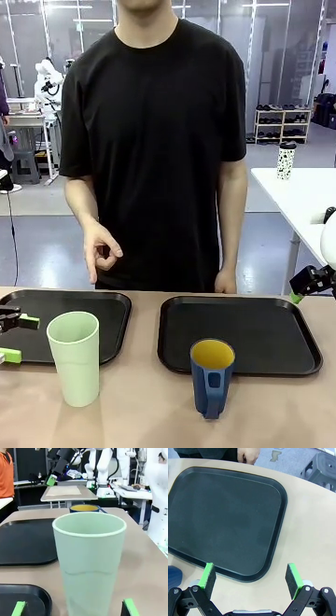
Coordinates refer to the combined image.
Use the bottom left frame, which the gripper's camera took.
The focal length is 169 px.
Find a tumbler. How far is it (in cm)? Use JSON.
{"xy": [89, 567], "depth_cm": 18.1}
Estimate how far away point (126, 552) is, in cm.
45.2
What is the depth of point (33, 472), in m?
3.88
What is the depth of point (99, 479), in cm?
169.1
